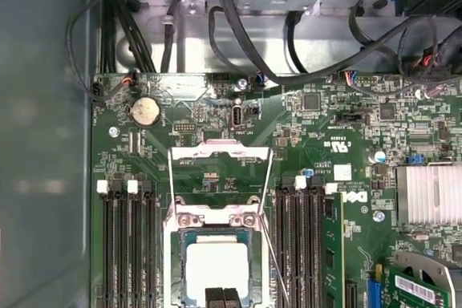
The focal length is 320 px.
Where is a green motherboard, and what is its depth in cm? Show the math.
Position in the image: (209, 163)
Endpoints: (90, 212), (402, 217)
Size in the image = √((402 − 90)² + (217 − 212)²) = 312 px
Physical size ≈ 22.8 cm
Distance from the camera = focal length × physical size / size in the image = 320 × 22.8 / 312 = 23.4 cm
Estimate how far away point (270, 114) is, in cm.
23.6
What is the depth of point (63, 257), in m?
0.19
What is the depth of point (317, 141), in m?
0.24
